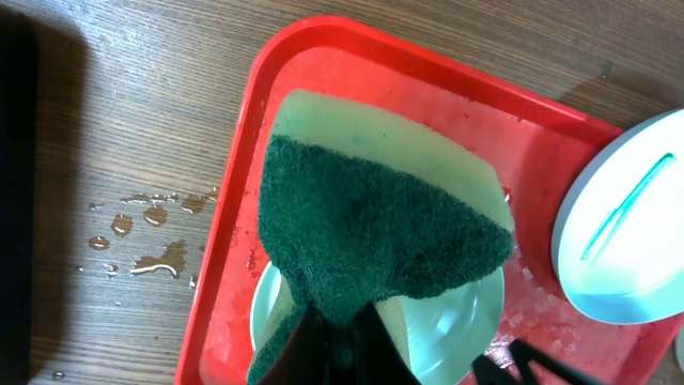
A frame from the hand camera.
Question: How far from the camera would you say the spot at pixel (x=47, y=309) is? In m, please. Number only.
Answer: 0.228

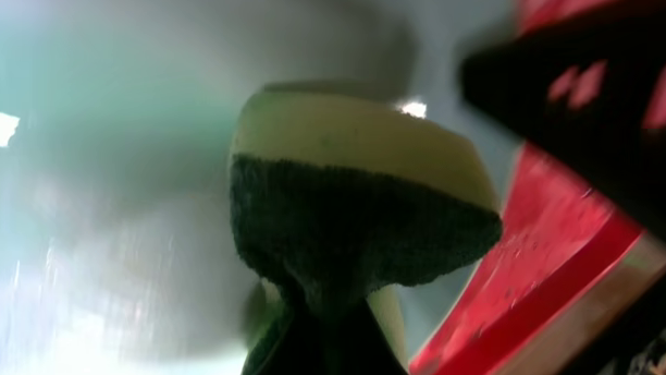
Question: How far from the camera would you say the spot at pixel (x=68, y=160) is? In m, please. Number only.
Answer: 0.074

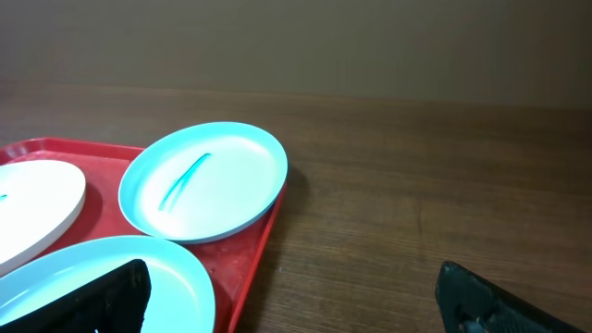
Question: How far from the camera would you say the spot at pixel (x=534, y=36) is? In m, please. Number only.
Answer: 0.472

